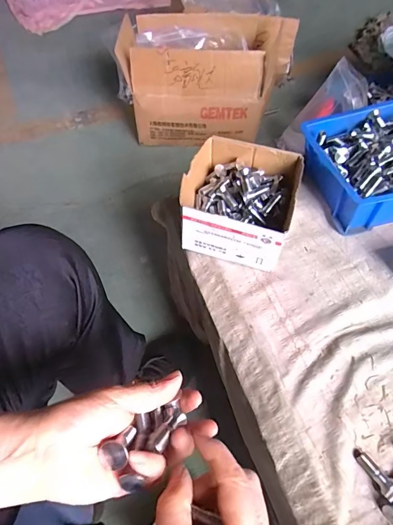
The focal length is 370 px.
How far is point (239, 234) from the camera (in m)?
0.467
